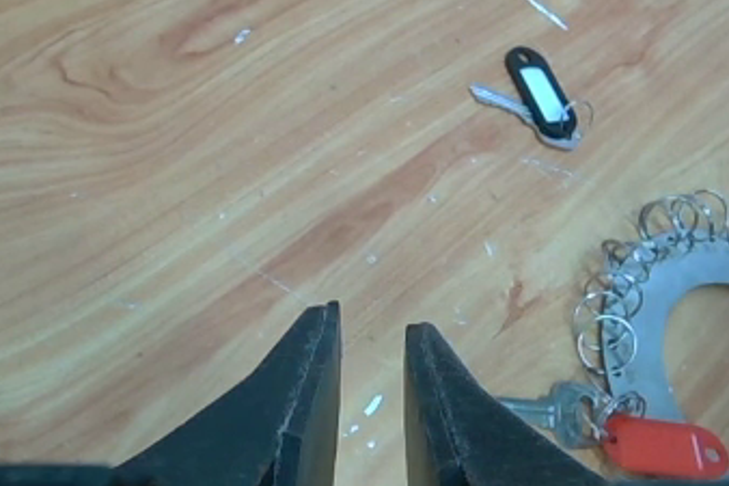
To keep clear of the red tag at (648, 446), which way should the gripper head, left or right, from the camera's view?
Left
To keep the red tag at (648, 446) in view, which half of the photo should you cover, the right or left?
Left
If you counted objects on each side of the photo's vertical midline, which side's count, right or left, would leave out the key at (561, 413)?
Left
